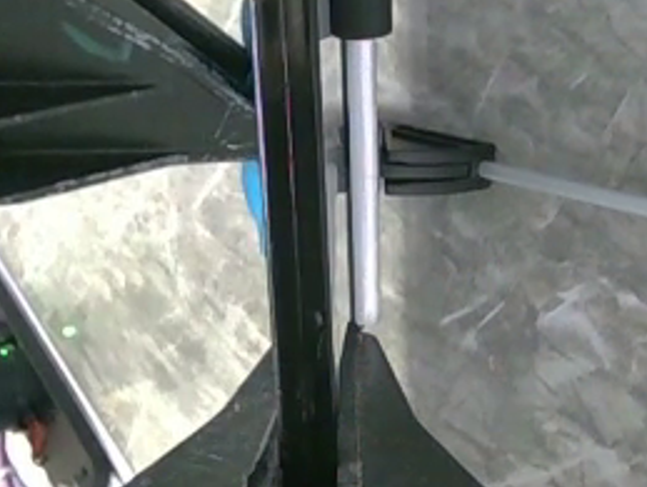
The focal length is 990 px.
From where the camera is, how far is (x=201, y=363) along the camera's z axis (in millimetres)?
443

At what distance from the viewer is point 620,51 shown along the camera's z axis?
237 mm

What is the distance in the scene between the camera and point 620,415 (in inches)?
10.38

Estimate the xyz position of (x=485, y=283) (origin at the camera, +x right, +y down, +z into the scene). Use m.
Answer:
(0.049, 0.012, 0.292)

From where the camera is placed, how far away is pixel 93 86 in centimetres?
23.2

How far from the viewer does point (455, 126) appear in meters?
0.29

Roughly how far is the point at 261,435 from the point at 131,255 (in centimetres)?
38.0

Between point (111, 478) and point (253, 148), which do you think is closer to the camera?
point (253, 148)

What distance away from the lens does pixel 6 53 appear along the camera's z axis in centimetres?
22.3

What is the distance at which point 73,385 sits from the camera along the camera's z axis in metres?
0.57

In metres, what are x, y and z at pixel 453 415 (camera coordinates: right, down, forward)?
(0.042, 0.056, 0.317)

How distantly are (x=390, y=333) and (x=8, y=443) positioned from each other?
42.3 centimetres

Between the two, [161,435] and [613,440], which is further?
[161,435]

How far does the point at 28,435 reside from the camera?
62.4 cm

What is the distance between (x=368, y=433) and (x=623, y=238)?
0.17 meters

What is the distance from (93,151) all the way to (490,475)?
6.30 inches

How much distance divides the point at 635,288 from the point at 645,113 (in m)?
0.05

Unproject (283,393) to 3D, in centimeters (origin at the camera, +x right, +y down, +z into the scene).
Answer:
(-0.4, 1.5, 10.1)

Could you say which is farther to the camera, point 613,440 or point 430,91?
point 430,91

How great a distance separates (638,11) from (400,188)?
88mm

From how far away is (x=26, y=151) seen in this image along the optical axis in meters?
0.24

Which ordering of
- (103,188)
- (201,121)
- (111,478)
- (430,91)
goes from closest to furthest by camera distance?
(201,121) < (430,91) < (103,188) < (111,478)

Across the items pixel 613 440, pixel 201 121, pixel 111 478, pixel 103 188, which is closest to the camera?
pixel 201 121
